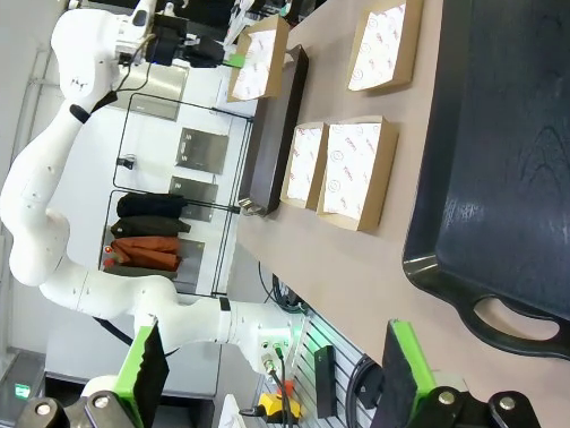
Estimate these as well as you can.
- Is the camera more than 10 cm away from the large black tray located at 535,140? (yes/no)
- yes
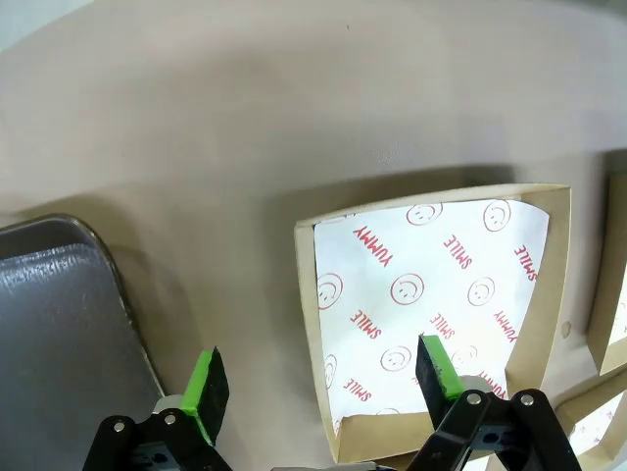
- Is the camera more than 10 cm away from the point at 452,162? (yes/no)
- yes
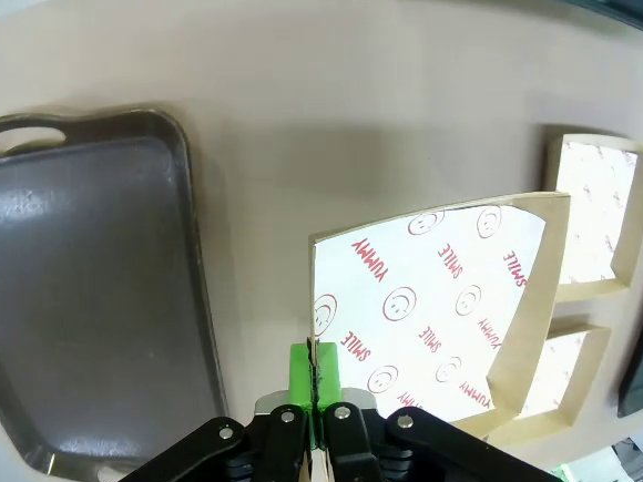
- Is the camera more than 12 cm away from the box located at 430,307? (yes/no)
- yes
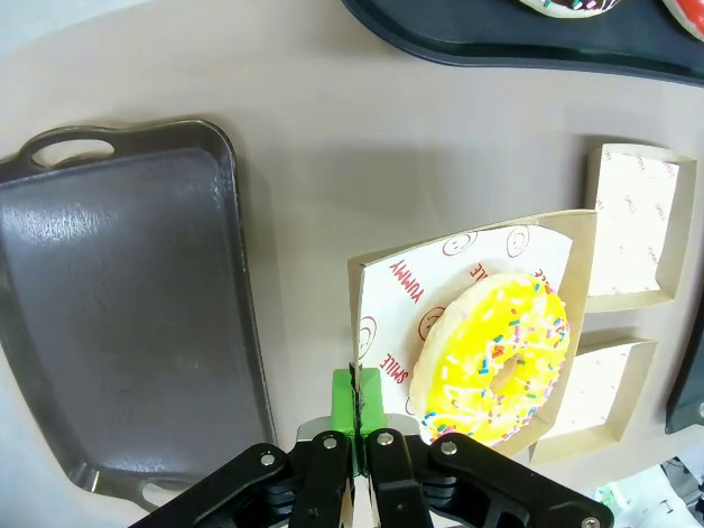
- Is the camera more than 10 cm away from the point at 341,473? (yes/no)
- no
